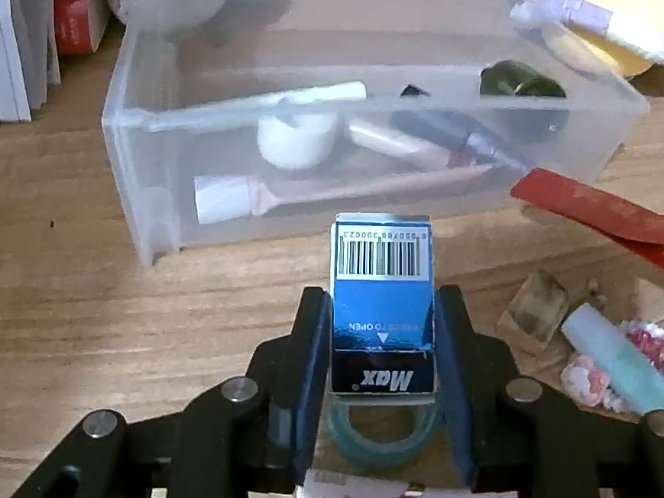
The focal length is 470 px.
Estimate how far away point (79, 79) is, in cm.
26.7
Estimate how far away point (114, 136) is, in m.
0.135
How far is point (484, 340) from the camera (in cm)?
9.5
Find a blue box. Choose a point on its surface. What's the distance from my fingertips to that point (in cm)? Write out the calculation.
Where the fingertips would meet: pixel (382, 305), depth ~ 13.1 cm
Blue box: pixel (381, 283), depth ~ 12.0 cm
Ahead = object depth - fingertip depth = 12.0 - 13.1 = -1.1 cm
Right of the fingertips ~ 0.0 cm
Down from the fingertips ~ -0.9 cm
Straight-line distance = sqrt(ahead**2 + right**2 + down**2) = sqrt((-1.1)**2 + 0.0**2 + (-0.9)**2) = 1.4 cm
